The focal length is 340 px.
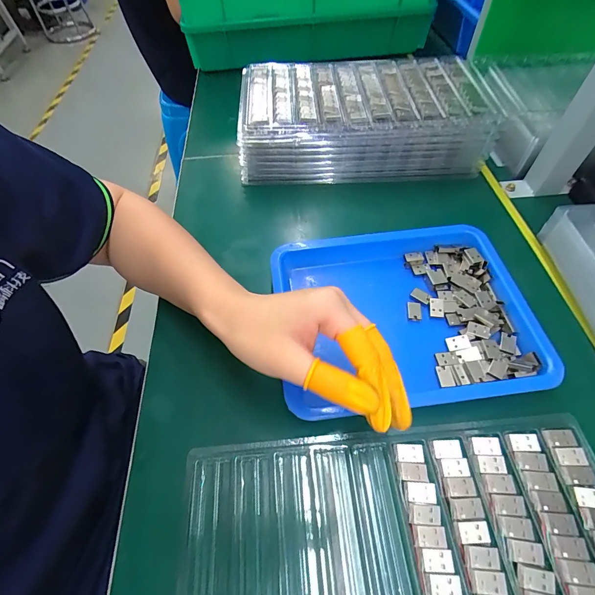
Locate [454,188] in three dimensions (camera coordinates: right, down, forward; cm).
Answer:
(19.6, -13.6, 42.4)

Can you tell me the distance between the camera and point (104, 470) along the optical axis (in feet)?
1.07

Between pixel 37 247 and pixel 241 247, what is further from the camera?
pixel 241 247

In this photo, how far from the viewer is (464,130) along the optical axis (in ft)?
1.24

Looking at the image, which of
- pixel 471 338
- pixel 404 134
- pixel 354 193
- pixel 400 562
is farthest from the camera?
pixel 354 193

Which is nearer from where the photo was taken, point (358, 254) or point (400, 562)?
point (400, 562)

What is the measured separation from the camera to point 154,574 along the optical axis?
22.0cm

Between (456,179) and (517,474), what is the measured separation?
33.1 cm

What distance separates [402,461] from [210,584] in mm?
151

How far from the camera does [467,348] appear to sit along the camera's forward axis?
0.29 m

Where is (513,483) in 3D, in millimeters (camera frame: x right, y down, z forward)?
(149, 128, 234)

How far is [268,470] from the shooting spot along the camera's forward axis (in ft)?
0.81

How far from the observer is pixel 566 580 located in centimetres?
20.6

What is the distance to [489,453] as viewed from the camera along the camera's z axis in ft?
0.81

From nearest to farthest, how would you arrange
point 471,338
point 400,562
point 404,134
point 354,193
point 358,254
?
point 400,562 < point 471,338 < point 358,254 < point 404,134 < point 354,193

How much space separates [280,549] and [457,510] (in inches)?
4.80

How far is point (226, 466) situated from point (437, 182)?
0.39 meters

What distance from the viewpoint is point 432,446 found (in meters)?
0.25

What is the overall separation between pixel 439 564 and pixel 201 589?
5.95 inches

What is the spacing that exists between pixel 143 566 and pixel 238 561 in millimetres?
61

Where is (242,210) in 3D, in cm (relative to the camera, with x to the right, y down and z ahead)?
(-7.0, -11.1, 43.5)

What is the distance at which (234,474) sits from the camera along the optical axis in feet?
0.81

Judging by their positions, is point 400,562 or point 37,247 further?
point 37,247
